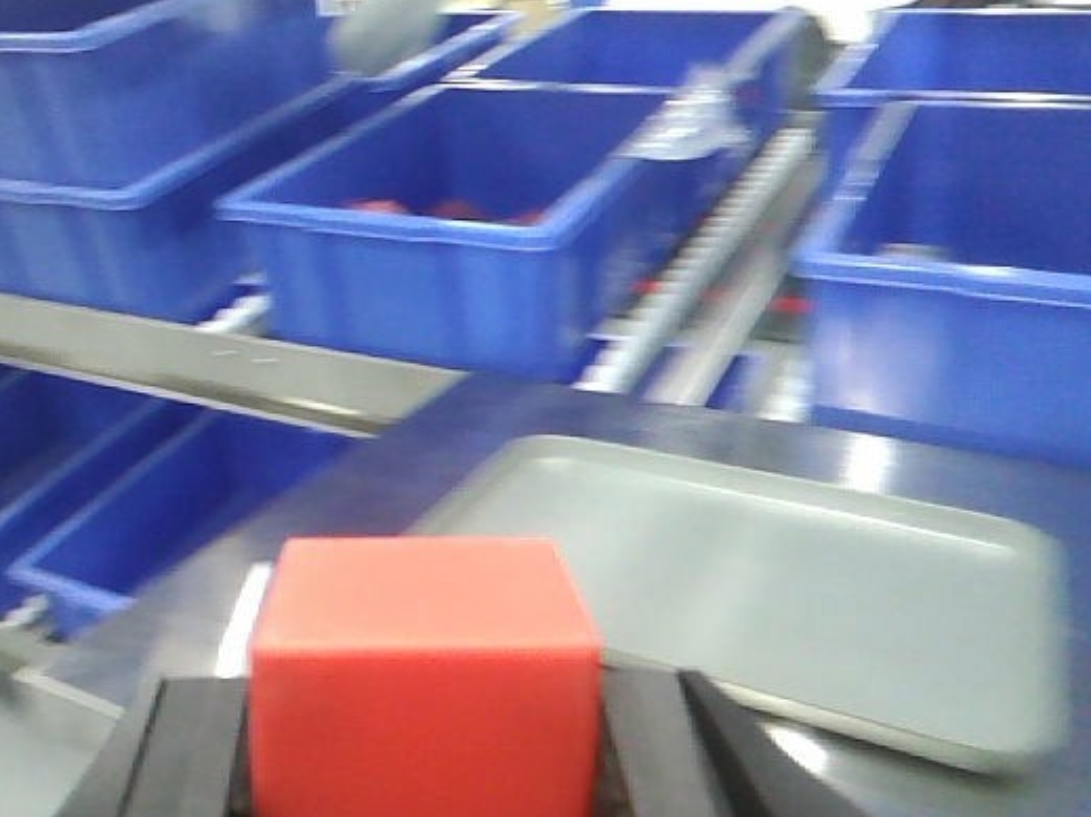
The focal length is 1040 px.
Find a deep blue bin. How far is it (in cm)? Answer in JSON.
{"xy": [495, 297], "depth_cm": 91.9}
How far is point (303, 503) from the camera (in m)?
0.730
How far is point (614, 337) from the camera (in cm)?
105.5
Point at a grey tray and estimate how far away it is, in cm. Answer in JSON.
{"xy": [892, 622], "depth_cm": 56.6}
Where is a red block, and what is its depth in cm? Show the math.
Location: (425, 681)
Opposite edges: (251, 743), (595, 743)
Apparent size = 595 - 251 = 344 px
Actual size ≈ 3.4 cm
Distance = focal length × actual size / apparent size = 1040 × 3.4 / 344 = 10.3 cm
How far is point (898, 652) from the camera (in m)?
0.543
